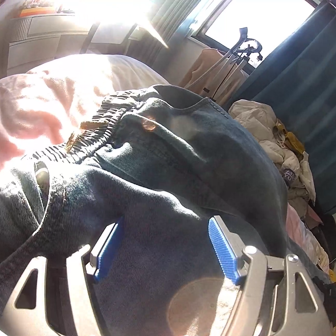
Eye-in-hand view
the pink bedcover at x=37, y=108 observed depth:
15.2cm
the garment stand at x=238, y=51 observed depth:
78.1cm
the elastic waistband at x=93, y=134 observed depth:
16.1cm
